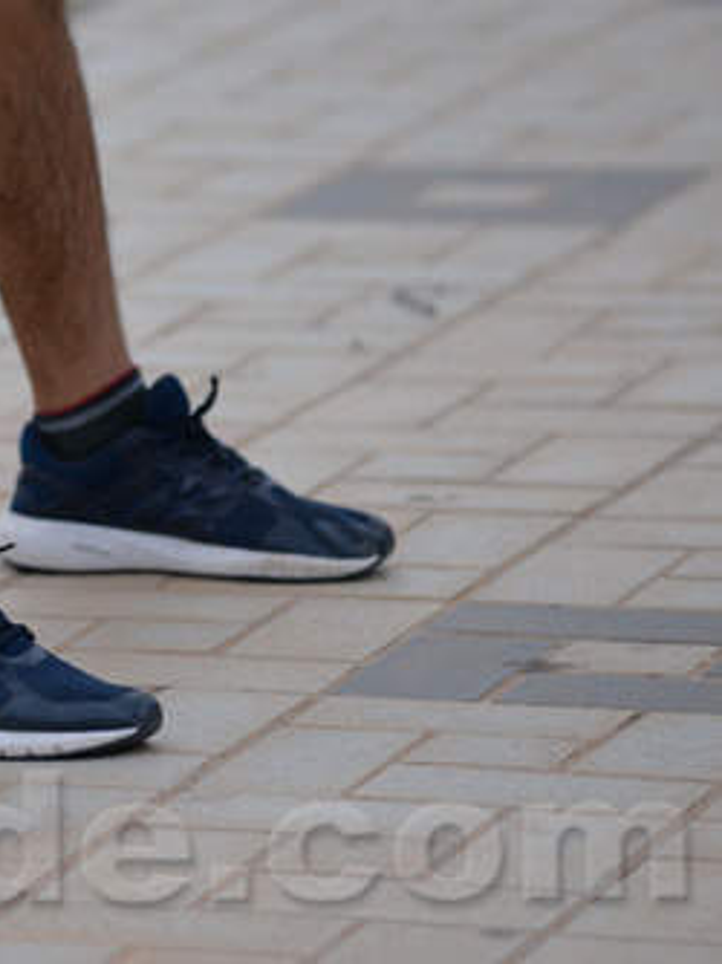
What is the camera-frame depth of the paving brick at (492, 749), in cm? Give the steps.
Edge pixels: (417, 747), (572, 753)
Real span across the view ≈ 15.8 cm
Span in the image = √((572 − 417)² + (753 − 747)²) = 155 px
Focal length ≈ 5910 px
Distance = focal length × real span ÷ span in the image = 5910 × 15.8 ÷ 155 = 602.4 cm
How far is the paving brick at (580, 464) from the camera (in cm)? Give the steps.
Edge pixels: (500, 478), (681, 441)
Real span across the view ≈ 25.7 cm
Span in the image = √((681 − 500)² + (478 − 441)²) = 185 px
Distance = focal length × real span ÷ span in the image = 5910 × 25.7 ÷ 185 = 821.0 cm
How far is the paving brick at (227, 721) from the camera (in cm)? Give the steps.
Edge pixels: (158, 694), (302, 700)
Real span across the view ≈ 15.4 cm
Span in the image = √((302 − 158)² + (700 − 694)²) = 144 px
Distance = focal length × real span ÷ span in the image = 5910 × 15.4 ÷ 144 = 632.0 cm
